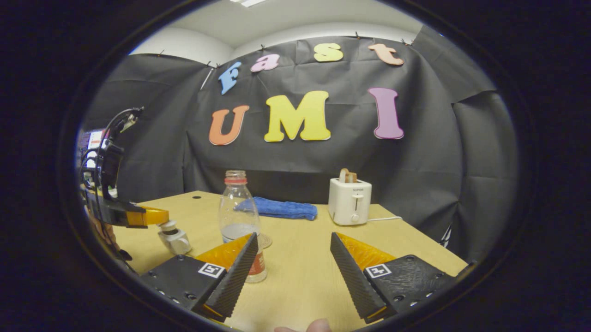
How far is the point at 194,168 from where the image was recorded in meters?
0.986

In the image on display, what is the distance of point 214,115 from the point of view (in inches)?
37.82

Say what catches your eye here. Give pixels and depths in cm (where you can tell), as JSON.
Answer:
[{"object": "coaster", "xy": [266, 240], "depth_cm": 37.3}, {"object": "teapot lid", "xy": [167, 226]}, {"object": "bottle", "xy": [238, 212], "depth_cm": 17.9}]

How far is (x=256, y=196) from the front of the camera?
2.636 feet

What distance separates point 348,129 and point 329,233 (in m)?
0.506

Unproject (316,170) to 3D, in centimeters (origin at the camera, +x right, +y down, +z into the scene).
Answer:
(9.1, 0.4, 68.2)

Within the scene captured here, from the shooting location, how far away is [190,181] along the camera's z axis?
0.988m

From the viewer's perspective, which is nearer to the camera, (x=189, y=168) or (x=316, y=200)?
(x=316, y=200)

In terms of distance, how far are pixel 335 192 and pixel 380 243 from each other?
0.261 m

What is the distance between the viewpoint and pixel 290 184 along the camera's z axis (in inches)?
28.89

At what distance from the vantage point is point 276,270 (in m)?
0.240

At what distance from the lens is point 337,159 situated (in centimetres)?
65.2

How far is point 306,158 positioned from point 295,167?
7.2 cm

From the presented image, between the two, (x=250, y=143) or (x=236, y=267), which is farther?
(x=250, y=143)

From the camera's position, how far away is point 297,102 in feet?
2.384

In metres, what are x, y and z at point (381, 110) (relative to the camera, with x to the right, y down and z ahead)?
(0.401, -0.316, 0.560)

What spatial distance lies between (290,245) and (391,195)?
528 mm

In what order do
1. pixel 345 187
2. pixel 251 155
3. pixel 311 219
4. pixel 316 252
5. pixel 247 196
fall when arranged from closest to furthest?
1. pixel 247 196
2. pixel 316 252
3. pixel 345 187
4. pixel 311 219
5. pixel 251 155
